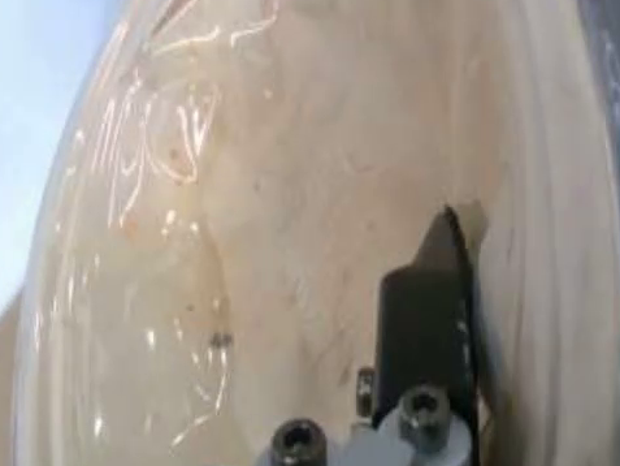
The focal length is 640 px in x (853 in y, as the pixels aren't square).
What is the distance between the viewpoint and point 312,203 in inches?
7.43

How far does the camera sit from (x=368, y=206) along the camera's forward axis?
17.6 centimetres

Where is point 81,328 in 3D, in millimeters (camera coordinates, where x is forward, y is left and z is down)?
(204, 67, 22)

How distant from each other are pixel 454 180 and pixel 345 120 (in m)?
0.043

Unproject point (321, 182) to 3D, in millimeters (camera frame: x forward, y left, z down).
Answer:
(187, -4, -11)

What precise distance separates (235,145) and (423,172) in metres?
0.067

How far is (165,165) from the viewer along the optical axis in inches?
8.26

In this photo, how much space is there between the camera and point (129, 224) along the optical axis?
0.684 ft

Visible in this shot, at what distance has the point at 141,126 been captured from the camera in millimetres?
211

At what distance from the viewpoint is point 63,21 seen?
24.17 inches

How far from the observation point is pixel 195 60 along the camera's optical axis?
0.681ft

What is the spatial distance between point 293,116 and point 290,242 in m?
0.028

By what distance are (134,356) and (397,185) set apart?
0.091 meters

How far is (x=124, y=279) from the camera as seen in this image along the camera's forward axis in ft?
0.675

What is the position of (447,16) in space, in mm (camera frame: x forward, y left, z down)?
(145, -32, -38)

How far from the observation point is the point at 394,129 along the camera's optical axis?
0.552ft
